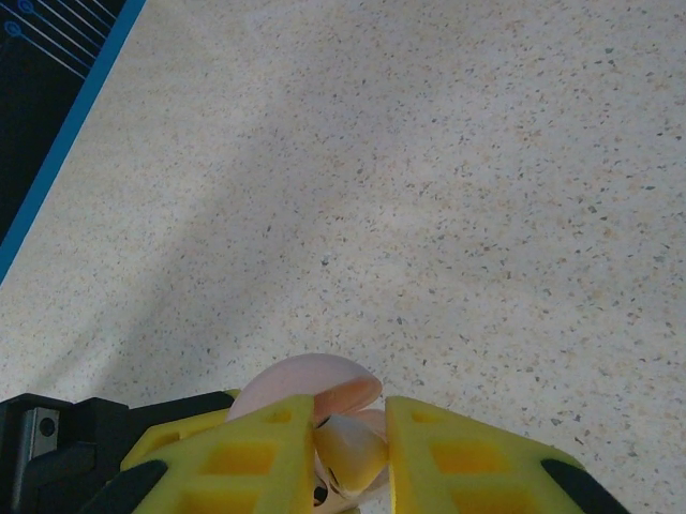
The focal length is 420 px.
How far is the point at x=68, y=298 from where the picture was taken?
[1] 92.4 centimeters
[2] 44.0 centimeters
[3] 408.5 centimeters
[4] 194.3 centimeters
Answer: [2] 44.0 centimeters
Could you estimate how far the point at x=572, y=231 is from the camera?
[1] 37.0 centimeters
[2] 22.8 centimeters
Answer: [2] 22.8 centimeters
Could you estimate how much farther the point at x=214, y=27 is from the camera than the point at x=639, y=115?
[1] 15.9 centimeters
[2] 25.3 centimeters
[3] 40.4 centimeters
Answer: [2] 25.3 centimeters
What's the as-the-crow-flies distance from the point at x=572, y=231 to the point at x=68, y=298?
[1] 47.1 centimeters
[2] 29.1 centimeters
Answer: [1] 47.1 centimeters
